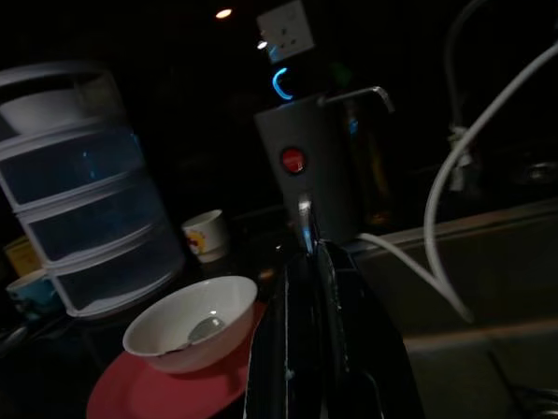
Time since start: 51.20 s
Q1. What is the Euclidean distance between the small white cup seen at (x=207, y=234) and the surface at (x=8, y=195)?
A1. That's roughly 0.332 m.

Q2. Give the depth of the surface at (x=121, y=293) relative to the camera.
A2. Close to 0.681 m.

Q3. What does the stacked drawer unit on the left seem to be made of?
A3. Plastic

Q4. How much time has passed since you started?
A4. 51.20 seconds have passed since I started.

Q5. Estimate the camera's range to the small white cup seen at (x=207, y=234).
A5. Maybe 0.732 m.

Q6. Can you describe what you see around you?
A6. I see a dim kitchen counter with a white bowl in front of me, resting on a red plate-like surface. Behind it are a stacked drawer unit, a patterned cup and a grey appliance with a thin curved spout. A pale hose loops down on the right, and my dark gripper reaches in from the bottom.

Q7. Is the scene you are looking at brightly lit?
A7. No, it's quite dark.

